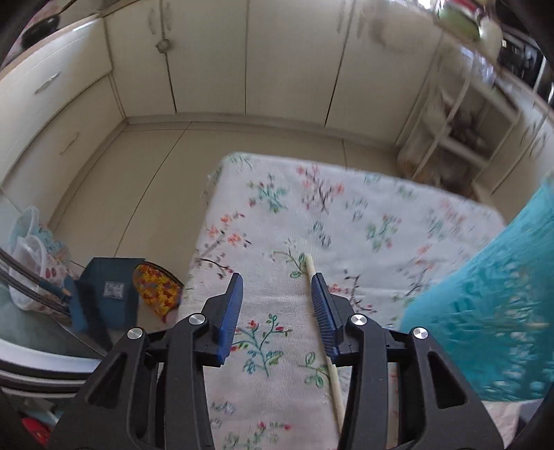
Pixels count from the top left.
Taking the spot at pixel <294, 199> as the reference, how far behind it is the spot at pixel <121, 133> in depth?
70.8 cm.
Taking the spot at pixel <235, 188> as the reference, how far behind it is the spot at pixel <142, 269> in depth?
25.2 cm.
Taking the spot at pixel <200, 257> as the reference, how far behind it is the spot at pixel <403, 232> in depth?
3.4 cm.
